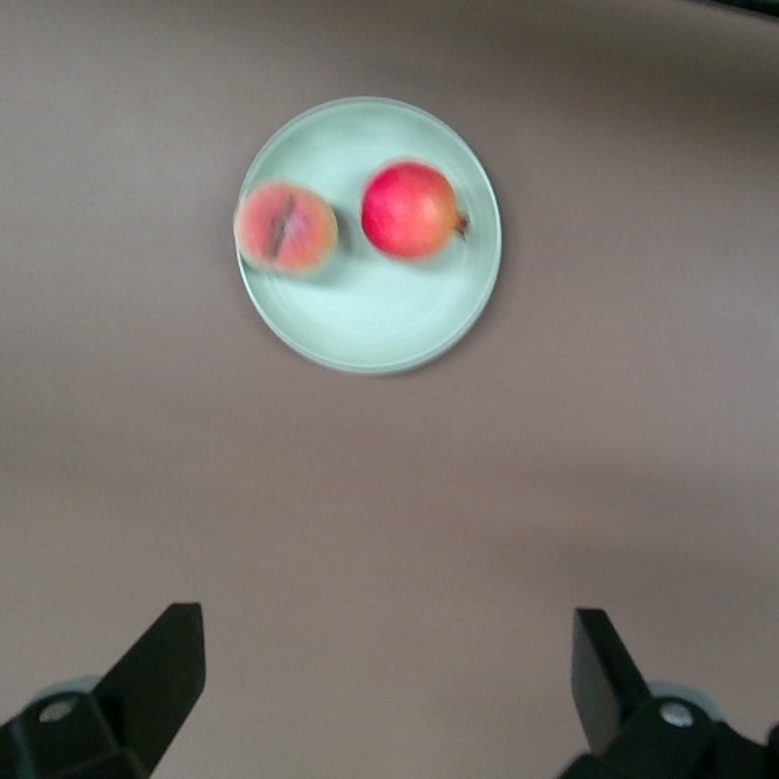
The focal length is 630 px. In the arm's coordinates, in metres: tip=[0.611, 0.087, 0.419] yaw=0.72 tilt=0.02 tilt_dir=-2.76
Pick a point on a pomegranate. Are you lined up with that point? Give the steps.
Pomegranate: pixel (411, 218)
Where the gripper would land: (427, 407)
Error right in the image ≈ -0.008 m
Error up in the image ≈ 0.156 m
Image right, in the arm's axes = (cos(yaw), sin(yaw)) = (cos(0.72), sin(0.72)) = (0.752, 0.659)
Image up, in the arm's axes = (-sin(yaw), cos(yaw)) = (-0.659, 0.752)
Move = error right * image right + error up * image up = -0.008 * (0.752, 0.659) + 0.156 * (-0.659, 0.752) = (-0.109, 0.112) m
New position = tip + move = (0.611, 0.087) + (-0.109, 0.112) = (0.502, 0.199) m
Length of the move = sqrt((-0.109)^2 + 0.112^2) = 0.156 m
Lined up (within 0.02 m)? 0.156 >= 0.02, so no
